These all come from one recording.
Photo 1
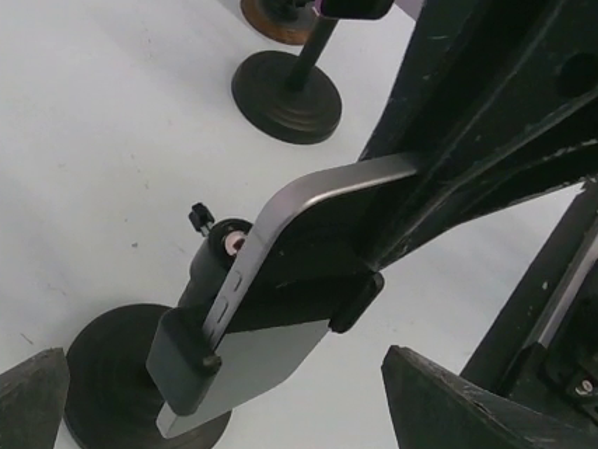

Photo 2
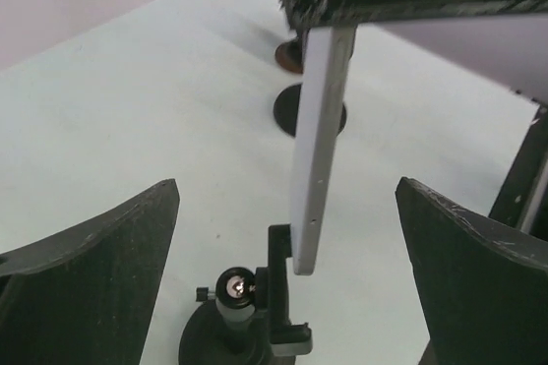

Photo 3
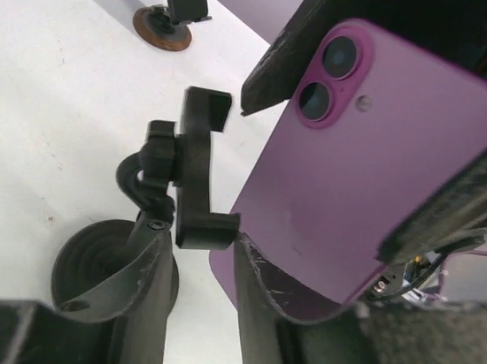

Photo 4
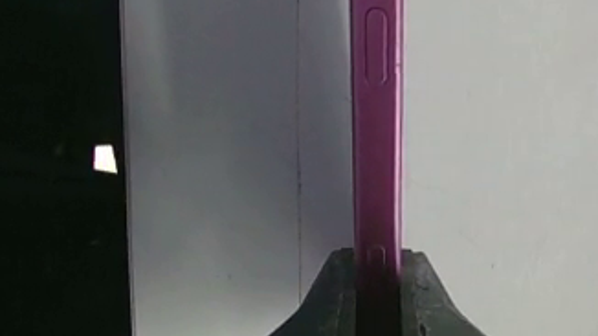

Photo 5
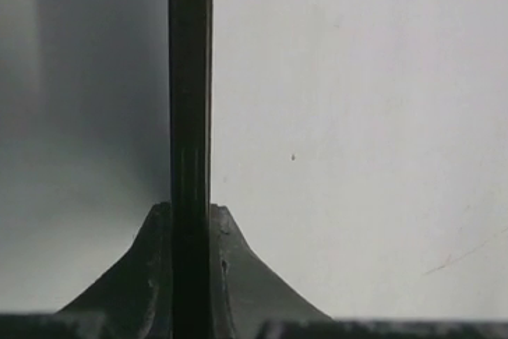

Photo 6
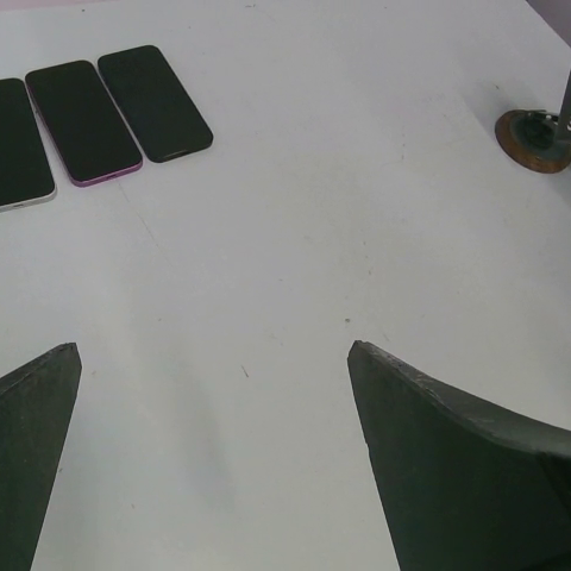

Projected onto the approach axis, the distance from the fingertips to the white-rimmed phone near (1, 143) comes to 28.9 centimeters.
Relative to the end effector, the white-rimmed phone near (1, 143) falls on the left.
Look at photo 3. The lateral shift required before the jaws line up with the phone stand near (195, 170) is 0.3 centimeters to the left.
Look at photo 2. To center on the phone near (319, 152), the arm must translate right.
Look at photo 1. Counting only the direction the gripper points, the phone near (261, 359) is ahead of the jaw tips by 2.5 centimeters.
